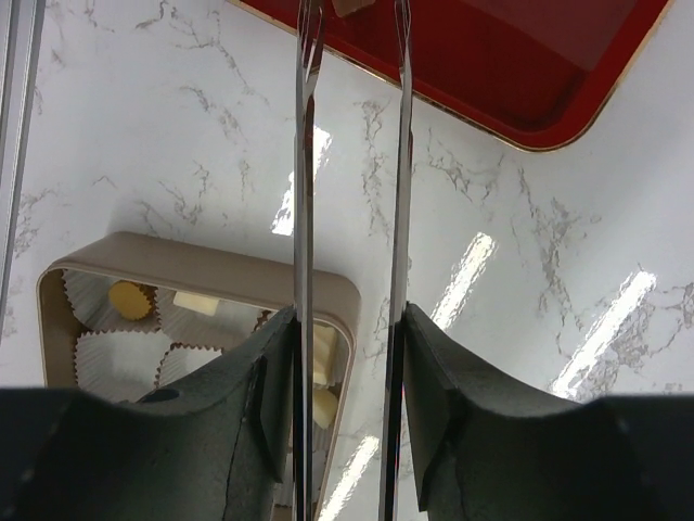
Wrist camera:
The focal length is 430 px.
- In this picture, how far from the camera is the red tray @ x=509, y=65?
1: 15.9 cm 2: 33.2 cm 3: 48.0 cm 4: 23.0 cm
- 4: 23.0 cm
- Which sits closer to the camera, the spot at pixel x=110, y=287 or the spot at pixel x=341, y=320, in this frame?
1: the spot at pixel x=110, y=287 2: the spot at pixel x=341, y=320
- 2: the spot at pixel x=341, y=320
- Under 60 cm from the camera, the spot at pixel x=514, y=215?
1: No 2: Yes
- 2: Yes
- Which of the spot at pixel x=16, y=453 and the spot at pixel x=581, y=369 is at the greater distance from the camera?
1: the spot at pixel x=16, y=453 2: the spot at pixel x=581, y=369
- 2: the spot at pixel x=581, y=369
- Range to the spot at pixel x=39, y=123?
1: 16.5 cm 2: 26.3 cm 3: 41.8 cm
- 2: 26.3 cm
